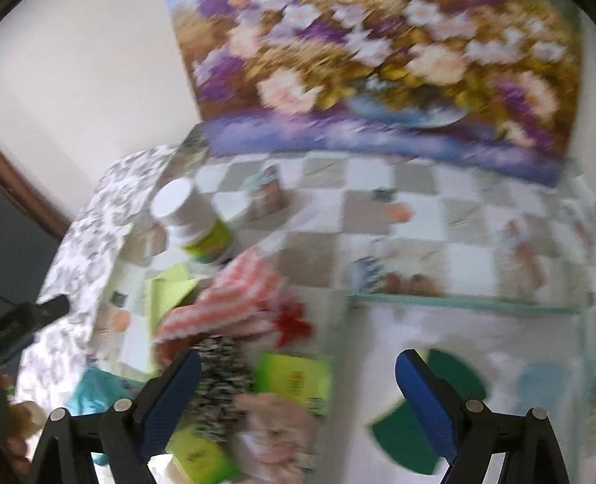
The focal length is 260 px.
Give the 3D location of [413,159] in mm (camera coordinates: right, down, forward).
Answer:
(164, -122, 335)

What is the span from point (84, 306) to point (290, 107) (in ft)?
1.453

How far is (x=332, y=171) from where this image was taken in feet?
1.131

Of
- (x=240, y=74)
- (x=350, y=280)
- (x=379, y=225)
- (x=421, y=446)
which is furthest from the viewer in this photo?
(x=240, y=74)

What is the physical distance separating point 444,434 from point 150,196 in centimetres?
44.5

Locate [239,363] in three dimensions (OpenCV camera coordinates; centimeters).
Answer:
(-5.4, 11.0, 21.6)

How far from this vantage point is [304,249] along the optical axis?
286mm

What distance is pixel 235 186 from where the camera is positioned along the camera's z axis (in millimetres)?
369

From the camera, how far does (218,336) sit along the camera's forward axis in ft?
0.702

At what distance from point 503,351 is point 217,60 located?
49.5 centimetres

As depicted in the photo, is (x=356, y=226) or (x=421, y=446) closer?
(x=421, y=446)

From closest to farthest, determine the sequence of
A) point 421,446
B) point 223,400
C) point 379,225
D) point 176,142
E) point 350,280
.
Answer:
point 421,446
point 223,400
point 350,280
point 379,225
point 176,142

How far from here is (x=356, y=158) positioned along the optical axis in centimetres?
35.2

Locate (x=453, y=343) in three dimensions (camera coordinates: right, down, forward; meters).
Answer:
(0.145, 0.089, 0.197)

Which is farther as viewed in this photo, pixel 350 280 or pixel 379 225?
pixel 379 225

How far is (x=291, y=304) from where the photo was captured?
0.757ft

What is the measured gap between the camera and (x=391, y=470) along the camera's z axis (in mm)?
146

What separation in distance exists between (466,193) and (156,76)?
573mm

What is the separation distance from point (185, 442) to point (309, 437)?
0.114 metres

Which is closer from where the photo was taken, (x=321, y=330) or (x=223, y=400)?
(x=223, y=400)

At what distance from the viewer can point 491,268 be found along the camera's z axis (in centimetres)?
22.8

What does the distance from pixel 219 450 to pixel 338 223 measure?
26.6 cm

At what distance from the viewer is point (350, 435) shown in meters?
0.173
